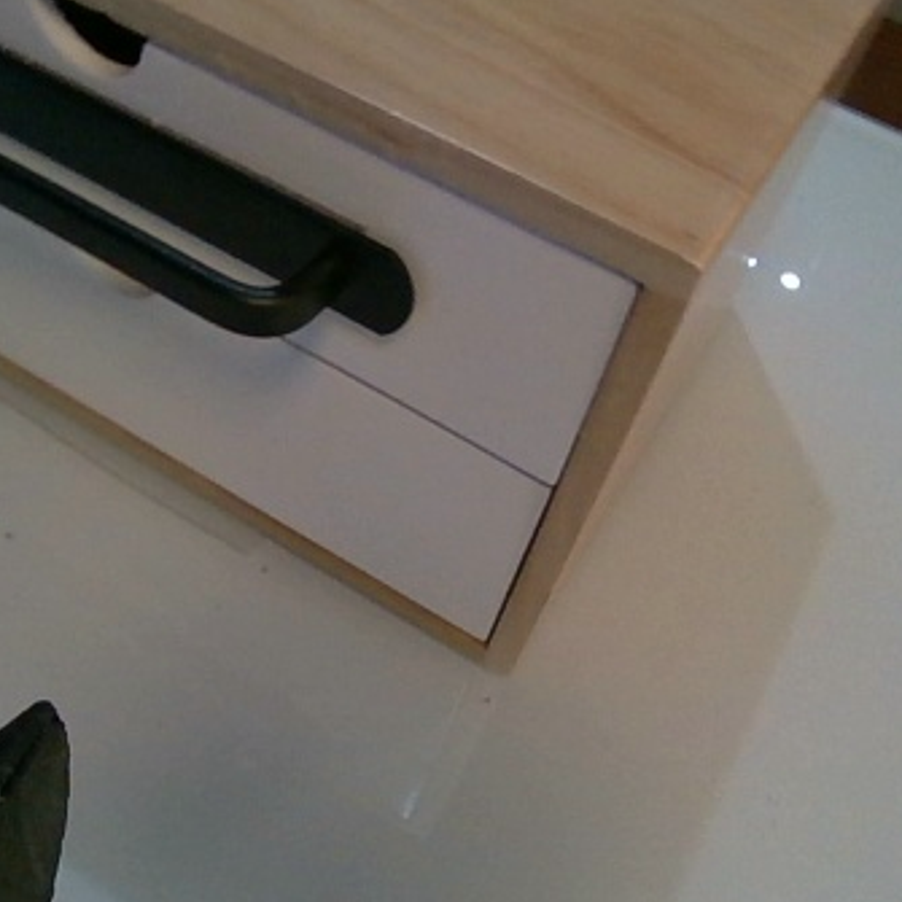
**To line the hand up with the handle at x=74, y=157, how far left or right, and how far up or down?
[a] left 4.2 inches; up 0.2 inches
[b] right 4.2 inches; up 0.2 inches**
a

**I need the approach-axis distance from the fingertips to the handle at x=74, y=157.
[a] 9.3 inches
[b] 55.4 inches
[c] 30.5 inches
[d] 16.8 inches**
a

